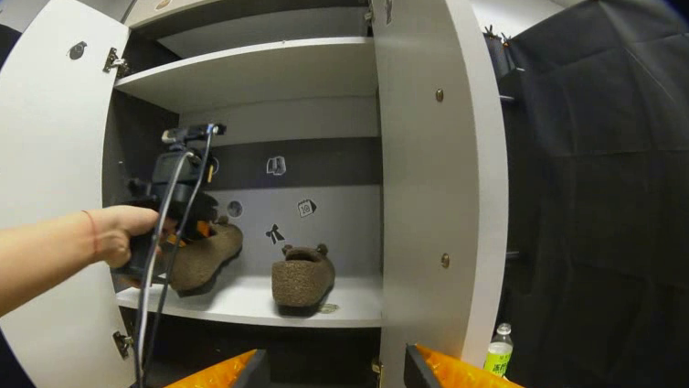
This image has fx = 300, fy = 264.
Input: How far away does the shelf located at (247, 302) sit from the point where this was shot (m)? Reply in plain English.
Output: That's 0.43 meters.
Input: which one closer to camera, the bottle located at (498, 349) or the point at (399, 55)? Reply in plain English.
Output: The closer one is the point at (399, 55).
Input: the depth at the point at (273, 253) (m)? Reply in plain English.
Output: Looks like 0.65 meters.
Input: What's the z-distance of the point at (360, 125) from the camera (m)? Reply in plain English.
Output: Somewhere near 0.65 meters.
